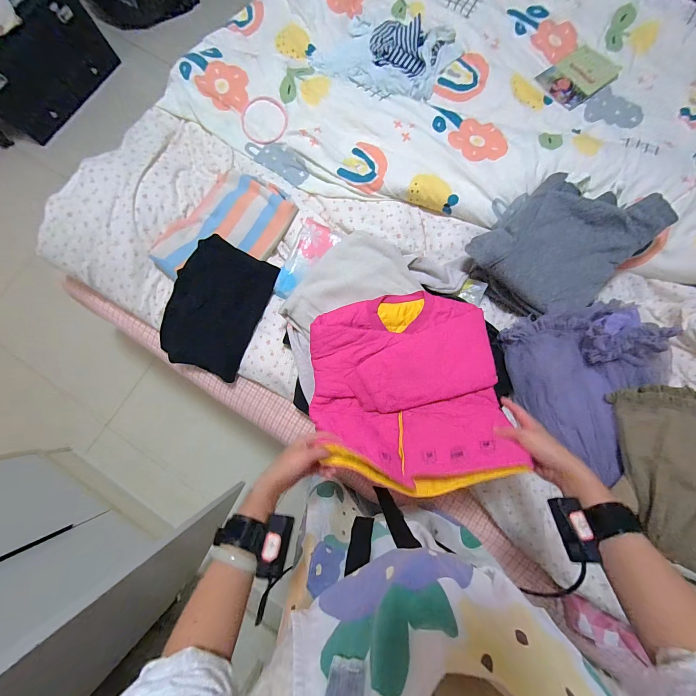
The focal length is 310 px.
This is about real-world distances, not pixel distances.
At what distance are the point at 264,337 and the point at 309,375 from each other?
0.501 ft

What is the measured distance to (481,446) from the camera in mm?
495

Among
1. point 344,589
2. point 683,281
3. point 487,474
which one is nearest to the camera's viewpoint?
point 344,589

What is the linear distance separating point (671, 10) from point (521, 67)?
43.5cm

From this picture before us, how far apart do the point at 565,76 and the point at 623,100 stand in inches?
6.92

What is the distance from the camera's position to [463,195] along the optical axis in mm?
758

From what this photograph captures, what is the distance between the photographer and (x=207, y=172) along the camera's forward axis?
32.50 inches

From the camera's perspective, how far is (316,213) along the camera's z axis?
0.79m

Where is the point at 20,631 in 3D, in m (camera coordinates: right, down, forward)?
(-0.830, 0.718, 0.777)

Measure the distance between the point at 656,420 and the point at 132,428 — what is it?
1653mm

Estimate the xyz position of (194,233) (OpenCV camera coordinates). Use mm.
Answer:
(-386, -288, 770)

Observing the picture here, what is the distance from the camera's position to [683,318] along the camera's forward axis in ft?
2.34

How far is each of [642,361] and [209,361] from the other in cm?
97.8

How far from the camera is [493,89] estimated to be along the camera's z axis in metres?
0.87

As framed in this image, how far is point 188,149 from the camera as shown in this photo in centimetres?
84.7

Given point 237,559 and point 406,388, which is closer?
point 237,559

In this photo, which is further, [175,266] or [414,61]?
[414,61]

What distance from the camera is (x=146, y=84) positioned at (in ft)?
5.60

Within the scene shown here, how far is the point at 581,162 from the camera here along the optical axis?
725 mm

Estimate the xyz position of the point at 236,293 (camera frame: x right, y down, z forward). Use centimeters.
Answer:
(-27.7, -13.6, 76.2)

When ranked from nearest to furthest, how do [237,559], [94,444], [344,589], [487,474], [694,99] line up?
[344,589] < [237,559] < [487,474] < [694,99] < [94,444]

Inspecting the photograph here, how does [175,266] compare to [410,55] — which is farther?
[410,55]

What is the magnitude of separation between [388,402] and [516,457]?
9.74 inches
